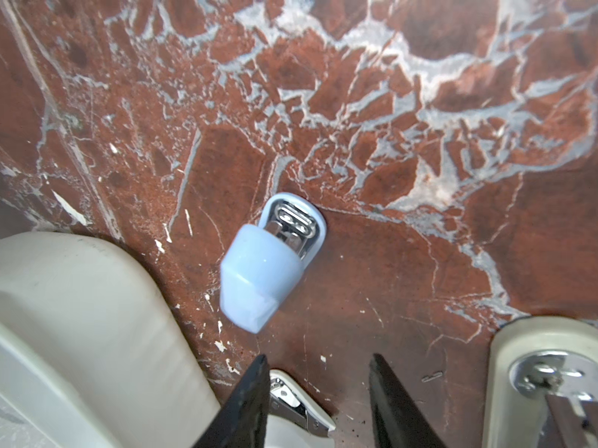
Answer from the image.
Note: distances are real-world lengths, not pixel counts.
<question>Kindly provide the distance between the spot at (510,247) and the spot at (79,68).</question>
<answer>Straight line: 19.0 cm.</answer>
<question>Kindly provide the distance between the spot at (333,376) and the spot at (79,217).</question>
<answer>Straight line: 19.3 cm.</answer>
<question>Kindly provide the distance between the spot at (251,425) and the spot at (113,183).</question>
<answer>Straight line: 14.1 cm.</answer>
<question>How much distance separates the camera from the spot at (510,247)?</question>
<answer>Close to 8.0 cm.</answer>
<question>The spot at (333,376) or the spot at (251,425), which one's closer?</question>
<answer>The nearer one is the spot at (251,425).</answer>
